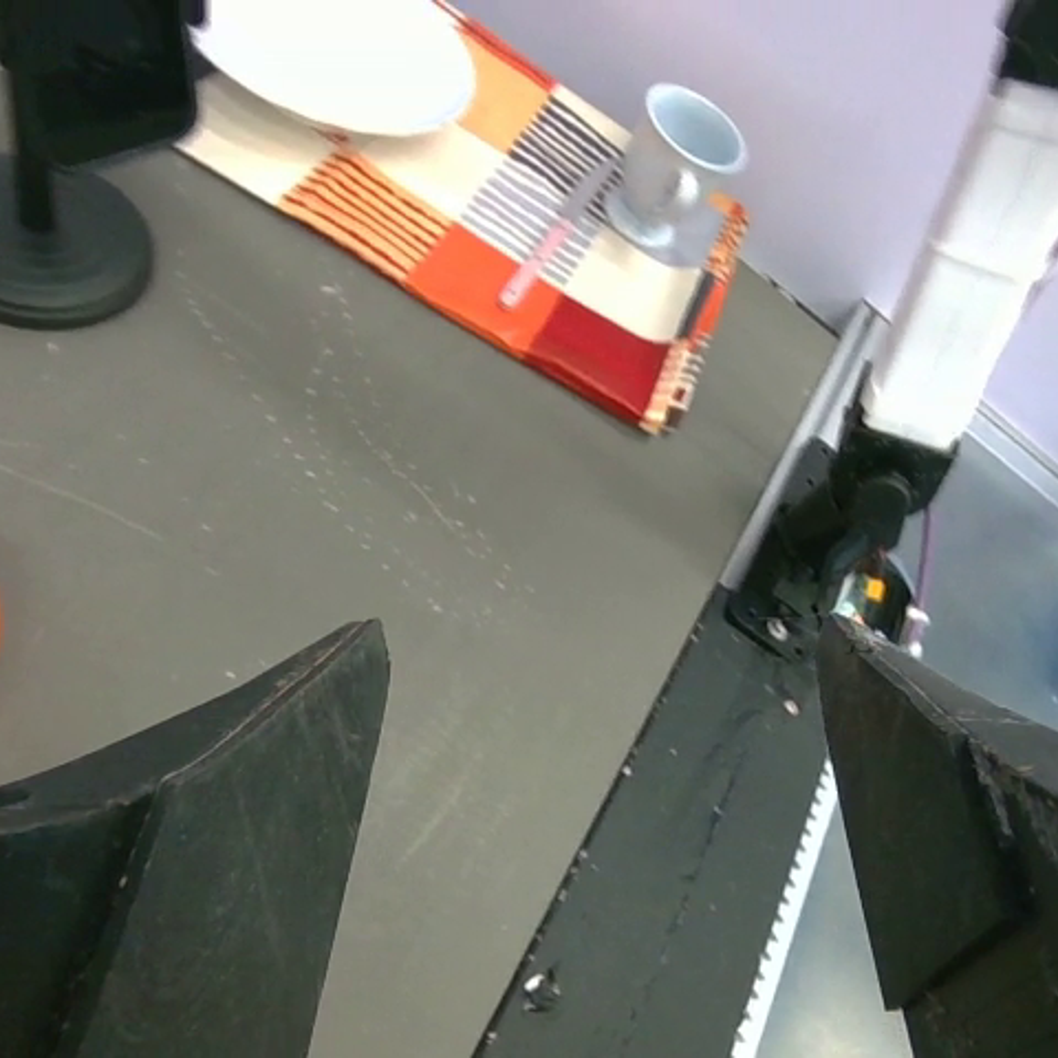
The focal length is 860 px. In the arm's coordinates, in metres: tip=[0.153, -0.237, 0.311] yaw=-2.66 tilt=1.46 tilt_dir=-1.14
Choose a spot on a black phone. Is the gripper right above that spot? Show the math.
Black phone: pixel (100, 67)
Spot straight below the gripper: (315, 911)
Error right in the picture ~ -0.166 m
Error up in the picture ~ 0.281 m
Picture right, in the arm's axes = (cos(yaw), sin(yaw)) = (cos(-2.66), sin(-2.66)) = (-0.886, -0.463)
Picture up, in the arm's axes = (-sin(yaw), cos(yaw)) = (0.463, -0.886)
Move = error right * picture right + error up * picture up = -0.166 * (-0.886, -0.463) + 0.281 * (0.463, -0.886) = (0.277, -0.172) m
Target = tip + move = (0.153, -0.237) + (0.277, -0.172) = (0.430, -0.409) m
Distance to move = sqrt(0.277**2 + (-0.172)**2) = 0.326 m
Lined up (within 0.02 m)? 0.326 >= 0.02, so no
